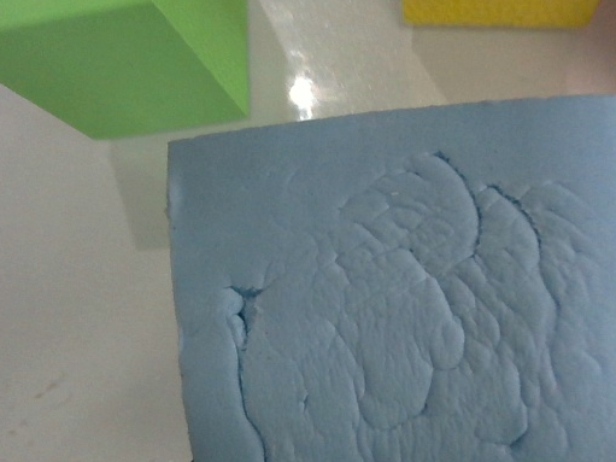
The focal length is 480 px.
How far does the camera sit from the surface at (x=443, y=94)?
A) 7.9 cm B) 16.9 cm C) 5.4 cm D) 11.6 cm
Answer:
B) 16.9 cm
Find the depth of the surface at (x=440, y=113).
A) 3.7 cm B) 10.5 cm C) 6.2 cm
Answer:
C) 6.2 cm
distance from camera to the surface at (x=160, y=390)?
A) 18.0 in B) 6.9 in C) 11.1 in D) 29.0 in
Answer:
B) 6.9 in
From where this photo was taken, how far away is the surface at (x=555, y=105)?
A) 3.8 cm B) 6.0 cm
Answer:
B) 6.0 cm
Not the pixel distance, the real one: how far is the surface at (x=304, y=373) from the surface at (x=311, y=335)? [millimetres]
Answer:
5 mm
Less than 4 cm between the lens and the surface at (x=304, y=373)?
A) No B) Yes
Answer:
A) No
